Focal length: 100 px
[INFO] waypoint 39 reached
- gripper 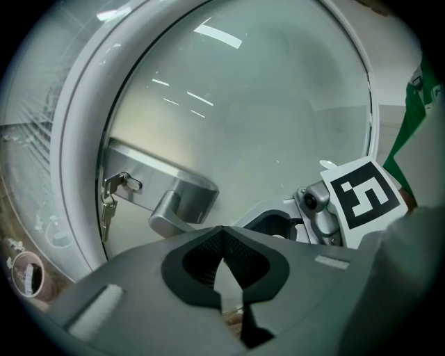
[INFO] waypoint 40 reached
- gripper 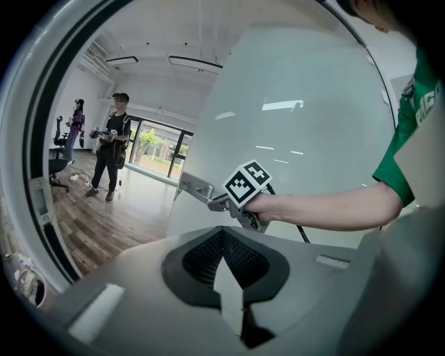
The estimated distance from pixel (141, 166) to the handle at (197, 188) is 4047 millimetres.
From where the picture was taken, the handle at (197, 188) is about 403 millimetres away.
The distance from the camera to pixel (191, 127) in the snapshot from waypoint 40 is 3072 millimetres.
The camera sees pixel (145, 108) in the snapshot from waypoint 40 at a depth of 2550 millimetres.
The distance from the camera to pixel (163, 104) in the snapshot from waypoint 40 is 2618 millimetres.
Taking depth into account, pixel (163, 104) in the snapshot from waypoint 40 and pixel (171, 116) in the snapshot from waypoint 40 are 461 millimetres apart.
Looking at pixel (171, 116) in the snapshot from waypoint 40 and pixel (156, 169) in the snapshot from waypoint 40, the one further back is pixel (156, 169) in the snapshot from waypoint 40.
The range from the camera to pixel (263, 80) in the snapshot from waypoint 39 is 124 millimetres.
